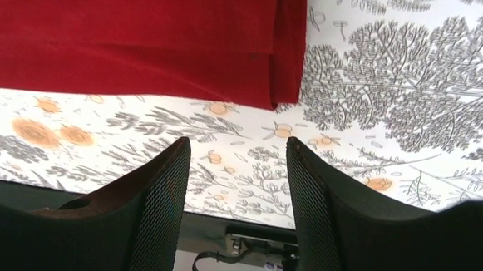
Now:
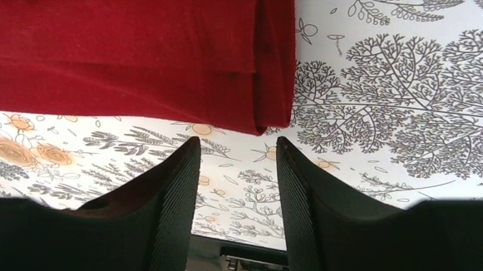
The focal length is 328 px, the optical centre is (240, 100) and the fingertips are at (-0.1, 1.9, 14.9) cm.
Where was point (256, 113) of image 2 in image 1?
[271, 90]
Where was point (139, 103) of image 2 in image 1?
[166, 82]
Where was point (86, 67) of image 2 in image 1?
[123, 49]
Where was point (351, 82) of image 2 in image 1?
[352, 64]
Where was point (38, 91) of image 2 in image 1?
[73, 72]
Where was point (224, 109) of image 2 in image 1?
[242, 86]
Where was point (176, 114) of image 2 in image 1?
[200, 92]
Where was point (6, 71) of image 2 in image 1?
[43, 53]
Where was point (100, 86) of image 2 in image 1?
[130, 67]
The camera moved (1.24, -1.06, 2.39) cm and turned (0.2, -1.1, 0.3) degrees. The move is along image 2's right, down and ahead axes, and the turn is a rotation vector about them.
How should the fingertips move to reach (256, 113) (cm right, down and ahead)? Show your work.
Same point in image 1: (271, 90)
Lens distortion: small
Corrected for the turn = (271, 90) rotated by (-0.2, 1.1, -0.3) degrees = (277, 91)
Parallax in y = 91 - 113 = -22 px
Pixels from centre = 91 - 100 = -9 px
Depth = (focal length × move down - pixels from centre × move ahead) / parallax = (328 × (-1.06) - (-9) × 2.39) / (-22) = (-347.68 - (-21.51)) / (-22) = -326.17 / (-22) = 14.8 cm
Right of the camera = (x - centre x) × depth / focal length = (256 - 240) × 14.8 / 328 = 0.7 cm
Down from the camera = (y - centre y) × depth / focal length = (113 - 100) × 14.8 / 328 = 0.6 cm
Offset = (right, down, depth) - fingertips = (0.7, 0.6, 14.8) - (-0.1, 1.9, 14.9) = (0.8, -1.3, -0.1) cm
Between the fingers? maybe
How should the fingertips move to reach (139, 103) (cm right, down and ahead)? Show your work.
Same point in image 1: (166, 82)
Lens distortion: small
Corrected for the turn = (166, 82) rotated by (-0.2, 1.1, -0.3) degrees = (173, 84)
Parallax in x = 173 - 139 = 34 px
Pixels from centre = 173 - 240 = -67 px
Depth = (focal length × move right - pixels from centre × move ahead) / parallax = (328 × 1.24 - (-67) × 2.39) / 34 = (406.72 - (-160.13)) / 34 = 566.85 / 34 = 16.7 cm
Right of the camera = (x - centre x) × depth / focal length = (139 - 240) × 16.7 / 328 = -5.1 cm
Down from the camera = (y - centre y) × depth / focal length = (103 - 100) × 16.7 / 328 = 0.2 cm
Offset = (right, down, depth) - fingertips = (-5.1, 0.2, 16.7) - (-0.1, 1.9, 14.9) = (-5.0, -1.7, 1.8) cm
Between the fingers? no
